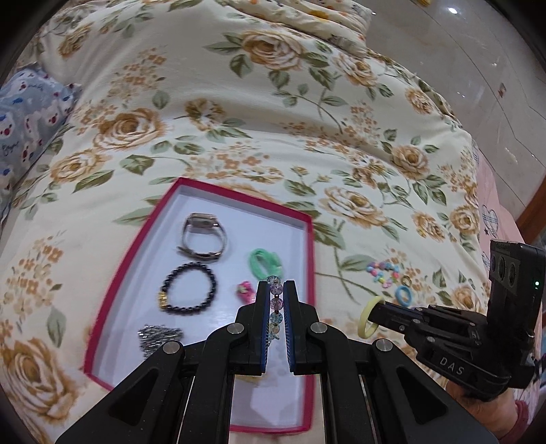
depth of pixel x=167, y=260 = 23cm
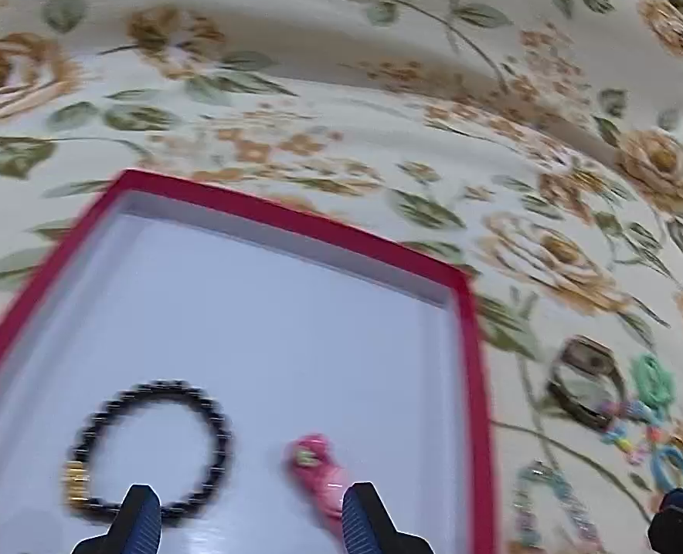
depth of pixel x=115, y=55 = 40cm
